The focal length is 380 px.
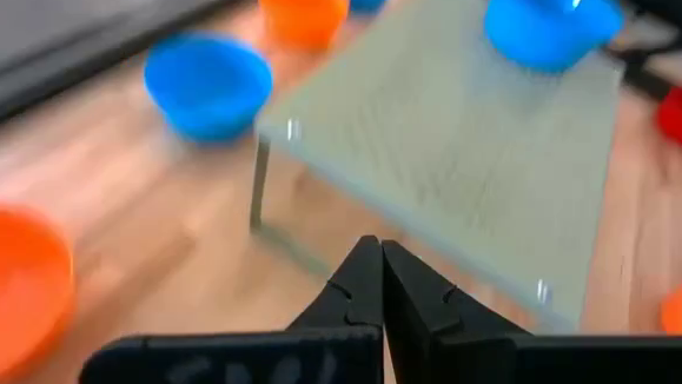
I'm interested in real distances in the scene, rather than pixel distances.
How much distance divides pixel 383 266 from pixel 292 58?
38.1 centimetres

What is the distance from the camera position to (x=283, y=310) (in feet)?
0.94

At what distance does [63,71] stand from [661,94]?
0.69 metres

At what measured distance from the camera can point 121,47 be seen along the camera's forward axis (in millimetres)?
398

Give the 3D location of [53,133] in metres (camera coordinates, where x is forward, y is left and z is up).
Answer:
(0.339, 0.254, 0.052)

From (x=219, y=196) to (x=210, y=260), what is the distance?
0.190ft

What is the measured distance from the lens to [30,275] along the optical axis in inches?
10.93

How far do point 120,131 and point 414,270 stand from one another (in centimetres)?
35.0

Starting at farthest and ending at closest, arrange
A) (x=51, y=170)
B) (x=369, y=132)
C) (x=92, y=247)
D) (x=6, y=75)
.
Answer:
(x=6, y=75), (x=51, y=170), (x=92, y=247), (x=369, y=132)

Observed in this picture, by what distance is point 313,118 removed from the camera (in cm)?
22.2

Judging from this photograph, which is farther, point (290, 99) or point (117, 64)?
point (117, 64)

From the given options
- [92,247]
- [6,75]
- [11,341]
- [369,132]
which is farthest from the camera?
[6,75]

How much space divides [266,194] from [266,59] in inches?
6.72

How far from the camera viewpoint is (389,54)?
262 mm

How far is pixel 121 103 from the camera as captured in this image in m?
0.36

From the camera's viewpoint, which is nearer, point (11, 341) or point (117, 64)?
point (11, 341)

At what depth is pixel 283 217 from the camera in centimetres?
32.6

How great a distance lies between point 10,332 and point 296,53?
34.6 cm

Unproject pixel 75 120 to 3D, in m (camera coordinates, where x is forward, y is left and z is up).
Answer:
(0.349, 0.241, 0.065)

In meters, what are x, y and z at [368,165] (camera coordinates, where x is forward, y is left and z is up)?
(0.211, -0.015, 0.015)

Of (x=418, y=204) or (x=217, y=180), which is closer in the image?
(x=418, y=204)

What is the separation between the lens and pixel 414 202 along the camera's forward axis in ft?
0.67

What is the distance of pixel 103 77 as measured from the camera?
14.86 inches
